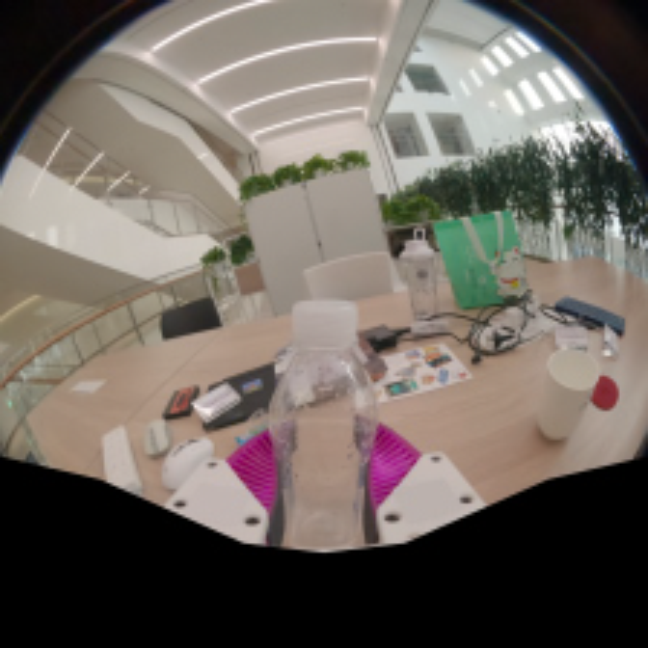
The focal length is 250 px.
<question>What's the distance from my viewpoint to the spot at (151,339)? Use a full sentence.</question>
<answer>As far as I can tell, the spot at (151,339) is 3.75 meters from the camera.</answer>
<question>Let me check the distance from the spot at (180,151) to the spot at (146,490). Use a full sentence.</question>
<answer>Going straight from the spot at (180,151) to the spot at (146,490) covers 5.54 meters.</answer>
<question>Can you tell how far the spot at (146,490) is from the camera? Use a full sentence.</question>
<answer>The estimated depth of the spot at (146,490) from the camera is 0.25 meters.</answer>
